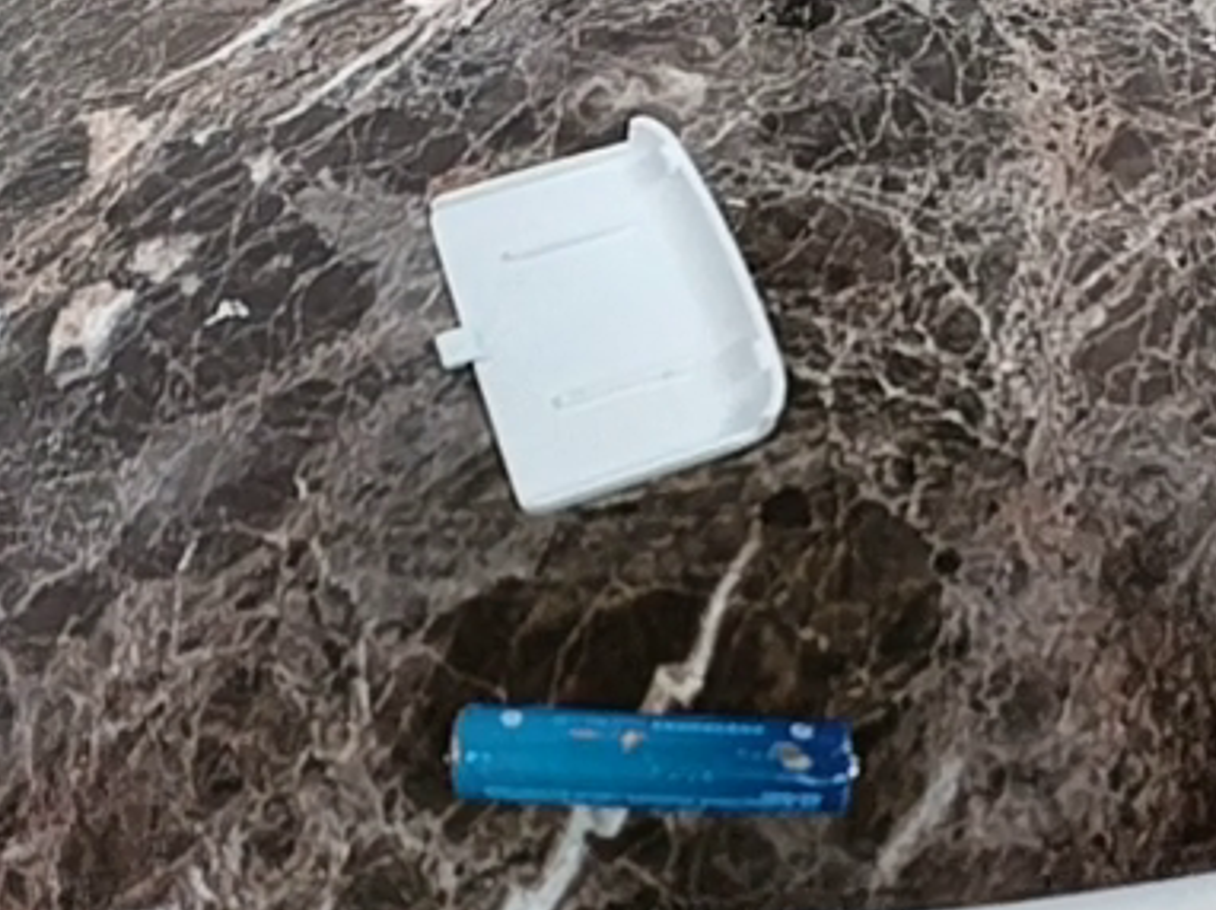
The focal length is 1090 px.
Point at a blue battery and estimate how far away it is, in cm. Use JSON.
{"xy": [523, 755], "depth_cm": 11.2}
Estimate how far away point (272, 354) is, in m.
0.14
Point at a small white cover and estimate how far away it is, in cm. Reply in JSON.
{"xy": [612, 335], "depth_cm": 13.7}
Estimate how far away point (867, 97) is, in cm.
15.8
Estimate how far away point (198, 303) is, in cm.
13.8
